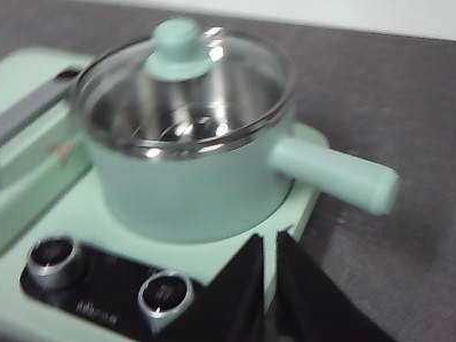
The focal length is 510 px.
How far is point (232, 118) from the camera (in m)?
0.416
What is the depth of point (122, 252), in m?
0.363
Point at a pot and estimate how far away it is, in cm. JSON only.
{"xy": [183, 111], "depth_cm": 42.6}
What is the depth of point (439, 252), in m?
0.422
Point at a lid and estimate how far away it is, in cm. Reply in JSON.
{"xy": [152, 93], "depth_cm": 42.0}
